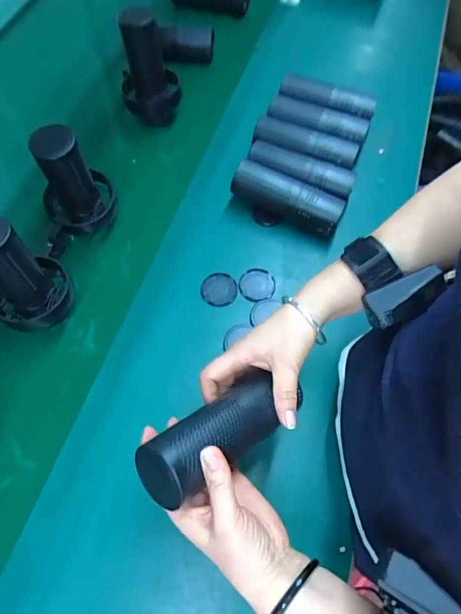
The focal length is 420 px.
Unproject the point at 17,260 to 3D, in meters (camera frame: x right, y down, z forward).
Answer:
(-0.236, -0.051, 0.463)

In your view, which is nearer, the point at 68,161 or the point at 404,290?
the point at 404,290

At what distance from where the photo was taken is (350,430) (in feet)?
1.322

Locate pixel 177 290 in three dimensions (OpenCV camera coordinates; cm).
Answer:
(-7.8, -2.4, 61.9)

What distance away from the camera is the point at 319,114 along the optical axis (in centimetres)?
67.7

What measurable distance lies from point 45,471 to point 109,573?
10.61 inches

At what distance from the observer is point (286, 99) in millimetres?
698

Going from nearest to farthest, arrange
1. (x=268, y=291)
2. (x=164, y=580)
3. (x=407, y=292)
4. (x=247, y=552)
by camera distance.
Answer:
(x=247, y=552)
(x=407, y=292)
(x=164, y=580)
(x=268, y=291)

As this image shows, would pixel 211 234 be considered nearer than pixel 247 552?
No

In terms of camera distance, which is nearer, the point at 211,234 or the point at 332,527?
the point at 332,527

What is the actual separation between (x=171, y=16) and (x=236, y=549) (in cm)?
114.3

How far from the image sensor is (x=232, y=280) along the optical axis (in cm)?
59.1

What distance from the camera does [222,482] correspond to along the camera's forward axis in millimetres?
305

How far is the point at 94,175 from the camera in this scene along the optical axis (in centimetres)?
60.5

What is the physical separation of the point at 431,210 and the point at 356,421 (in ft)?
0.660

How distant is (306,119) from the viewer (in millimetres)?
672

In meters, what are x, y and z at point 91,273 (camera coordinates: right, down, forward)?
(-0.213, -0.051, 0.639)

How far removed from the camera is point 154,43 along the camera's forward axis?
2.122ft

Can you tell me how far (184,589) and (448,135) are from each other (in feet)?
4.601

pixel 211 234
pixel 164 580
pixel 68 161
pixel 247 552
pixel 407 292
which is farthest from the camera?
pixel 211 234

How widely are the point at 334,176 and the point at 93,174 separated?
0.354m

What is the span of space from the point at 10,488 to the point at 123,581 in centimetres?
26.4

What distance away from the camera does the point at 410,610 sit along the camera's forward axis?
28.4 centimetres
